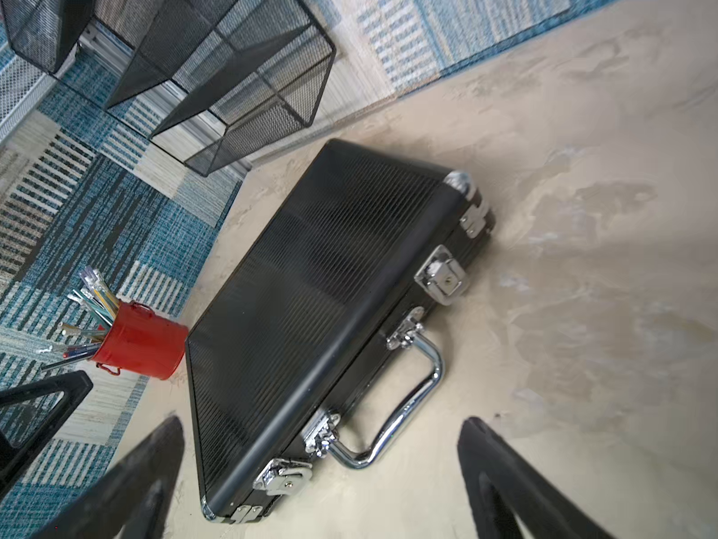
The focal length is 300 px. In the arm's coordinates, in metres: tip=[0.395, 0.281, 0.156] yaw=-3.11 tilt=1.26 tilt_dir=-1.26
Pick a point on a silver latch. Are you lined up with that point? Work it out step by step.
Silver latch: at (442, 277)
Where the gripper would land if it went straight down: (480, 487)
Error right in the image ≈ 0.024 m (as if seen from straight overhead; perspective puts the point's pixel left of the landing spot)
Error up in the image ≈ 0.105 m
Image right, in the arm's axes = (cos(yaw), sin(yaw)) = (cos(-3.11), sin(-3.11)) = (-1.000, -0.032)
Image up, in the arm's axes = (-sin(yaw), cos(yaw)) = (0.032, -1.000)
Move = error right × image right + error up × image up = 0.024 × (-1.000, -0.032) + 0.105 × (0.032, -1.000) = (-0.021, -0.106) m
New position = tip + move = (0.395, 0.281) + (-0.021, -0.106) = (0.374, 0.175) m
Length of the move = √((-0.021)² + (-0.106)²) = 0.108 m
Lined up (within 0.02 m)? 0.108 ≥ 0.02, so no
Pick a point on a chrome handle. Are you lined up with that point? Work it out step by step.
Chrome handle: at (323, 442)
Where the gripper would land if it went straight down: (480, 487)
Error right in the image ≈ -0.091 m
Error up in the image ≈ 0.029 m
Image right, in the arm's axes = (cos(yaw), sin(yaw)) = (cos(-3.11), sin(-3.11)) = (-1.000, -0.032)
Image up, in the arm's axes = (-sin(yaw), cos(yaw)) = (0.032, -1.000)
Move = error right × image right + error up × image up = -0.091 × (-1.000, -0.032) + 0.029 × (0.032, -1.000) = (0.092, -0.026) m
New position = tip + move = (0.395, 0.281) + (0.092, -0.026) = (0.487, 0.255) m
Length of the move = √(0.092² + (-0.026)²) = 0.096 m
Lined up (within 0.02 m)? 0.096 ≥ 0.02, so no
